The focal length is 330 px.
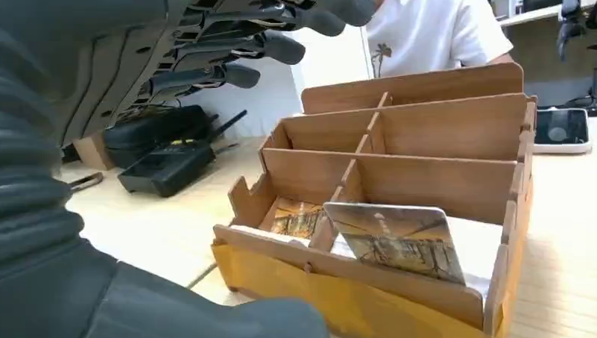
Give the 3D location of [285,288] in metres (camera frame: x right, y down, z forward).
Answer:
(-0.009, 0.084, 0.225)

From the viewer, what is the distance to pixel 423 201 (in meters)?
0.218

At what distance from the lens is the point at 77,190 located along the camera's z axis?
70.8cm

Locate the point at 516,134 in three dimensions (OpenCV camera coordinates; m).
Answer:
(0.143, -0.023, 0.214)

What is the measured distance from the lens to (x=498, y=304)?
0.458 feet

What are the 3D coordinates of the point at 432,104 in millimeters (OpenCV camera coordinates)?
(96, -46, 233)

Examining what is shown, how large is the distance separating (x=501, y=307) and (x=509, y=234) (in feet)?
0.107

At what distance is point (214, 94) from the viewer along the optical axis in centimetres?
81.0

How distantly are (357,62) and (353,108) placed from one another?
26.1cm

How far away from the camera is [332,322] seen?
0.211 meters

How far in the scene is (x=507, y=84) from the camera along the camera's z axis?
22.6cm

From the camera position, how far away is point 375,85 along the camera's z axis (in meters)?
0.277

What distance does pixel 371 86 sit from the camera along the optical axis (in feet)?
0.915

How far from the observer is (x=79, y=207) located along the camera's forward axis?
0.595m
